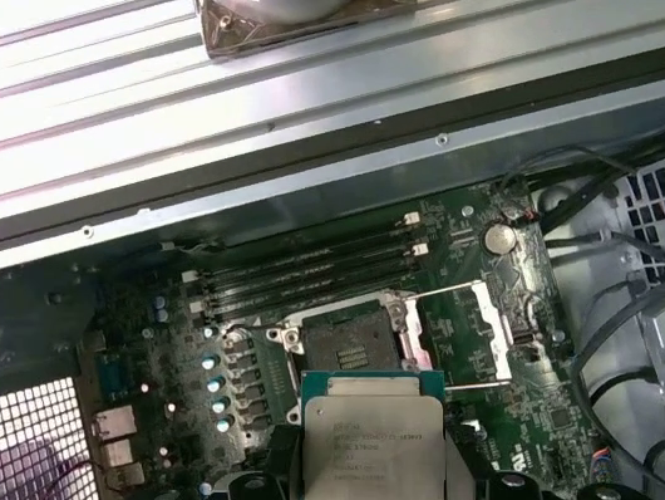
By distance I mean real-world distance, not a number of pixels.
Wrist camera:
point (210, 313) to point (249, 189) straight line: 15.7cm
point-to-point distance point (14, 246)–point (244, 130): 20.5cm
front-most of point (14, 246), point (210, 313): point (14, 246)
